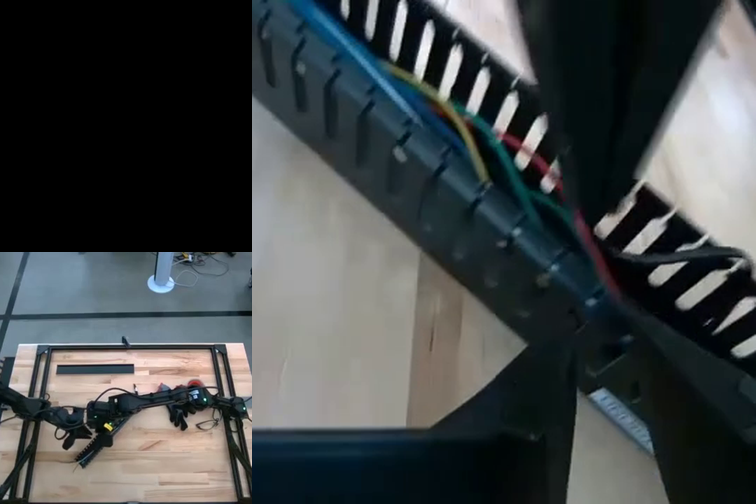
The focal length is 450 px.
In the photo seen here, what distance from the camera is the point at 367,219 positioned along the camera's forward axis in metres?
0.169

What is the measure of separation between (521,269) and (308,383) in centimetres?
6.8

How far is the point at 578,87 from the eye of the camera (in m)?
0.081

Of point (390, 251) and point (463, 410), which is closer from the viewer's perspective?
point (463, 410)

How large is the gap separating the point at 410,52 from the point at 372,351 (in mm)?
116

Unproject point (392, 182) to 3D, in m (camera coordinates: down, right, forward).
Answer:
(-0.023, -0.036, 0.157)

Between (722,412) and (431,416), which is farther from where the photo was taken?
(431,416)

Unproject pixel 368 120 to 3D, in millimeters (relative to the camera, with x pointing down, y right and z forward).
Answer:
(-40, -41, 147)

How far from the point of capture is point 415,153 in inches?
5.60

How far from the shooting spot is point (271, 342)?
0.451ft

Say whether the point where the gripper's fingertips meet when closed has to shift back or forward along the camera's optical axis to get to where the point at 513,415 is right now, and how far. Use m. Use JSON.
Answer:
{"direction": "back", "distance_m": 0.046}

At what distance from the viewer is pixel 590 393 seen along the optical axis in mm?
153

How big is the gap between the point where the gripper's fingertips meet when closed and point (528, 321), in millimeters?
49

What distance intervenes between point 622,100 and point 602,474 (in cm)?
12.1

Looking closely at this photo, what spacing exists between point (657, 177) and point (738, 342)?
11.7 cm

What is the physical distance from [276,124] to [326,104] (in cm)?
3.5

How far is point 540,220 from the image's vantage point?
143 mm

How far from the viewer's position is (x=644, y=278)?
0.493 feet

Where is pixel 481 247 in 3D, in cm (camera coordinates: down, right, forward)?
(-0.1, -0.7, 14.7)

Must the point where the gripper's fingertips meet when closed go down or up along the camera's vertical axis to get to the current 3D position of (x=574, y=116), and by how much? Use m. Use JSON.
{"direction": "up", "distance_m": 0.045}

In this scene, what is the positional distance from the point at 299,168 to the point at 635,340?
13.4cm

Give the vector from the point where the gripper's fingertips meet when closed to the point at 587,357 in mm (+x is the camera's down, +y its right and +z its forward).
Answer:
(14, 2, 38)

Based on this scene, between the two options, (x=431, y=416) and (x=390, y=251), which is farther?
(x=390, y=251)

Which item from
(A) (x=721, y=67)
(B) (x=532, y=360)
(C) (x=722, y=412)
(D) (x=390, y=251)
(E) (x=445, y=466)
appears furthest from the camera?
(A) (x=721, y=67)

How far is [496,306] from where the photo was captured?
0.525ft

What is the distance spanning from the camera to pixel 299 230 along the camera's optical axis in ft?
0.521

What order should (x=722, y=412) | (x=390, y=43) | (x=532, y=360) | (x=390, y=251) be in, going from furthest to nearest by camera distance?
(x=390, y=43) > (x=390, y=251) > (x=532, y=360) > (x=722, y=412)
